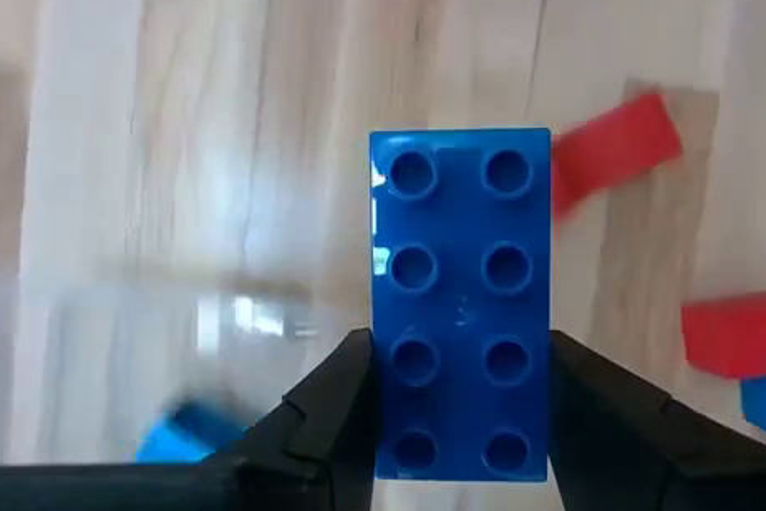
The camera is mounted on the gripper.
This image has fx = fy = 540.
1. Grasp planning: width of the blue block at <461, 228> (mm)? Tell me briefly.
Maybe 30 mm.
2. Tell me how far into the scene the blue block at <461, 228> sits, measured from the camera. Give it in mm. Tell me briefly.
Close to 91 mm.
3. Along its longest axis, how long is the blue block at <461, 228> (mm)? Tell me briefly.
About 60 mm.
